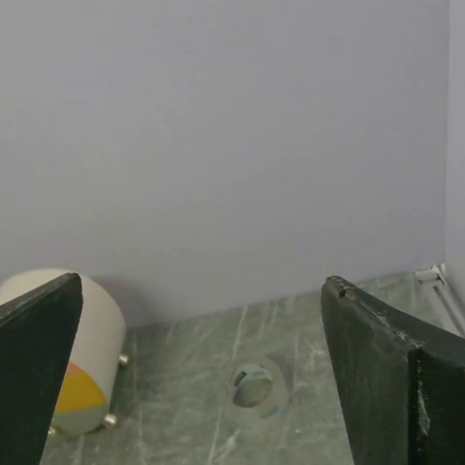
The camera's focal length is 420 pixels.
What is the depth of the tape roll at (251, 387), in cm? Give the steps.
Real span ≈ 11.1 cm
Opposite edges: (219, 403), (284, 381)
Span in the image = sqrt((284 - 219)^2 + (403 - 381)^2) = 69 px
Distance from the camera = focal length * real span / span in the image = 420 * 11.1 / 69 = 67.6 cm
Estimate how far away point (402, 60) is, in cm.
57.8
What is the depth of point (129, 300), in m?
0.852
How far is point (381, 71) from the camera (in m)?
0.586
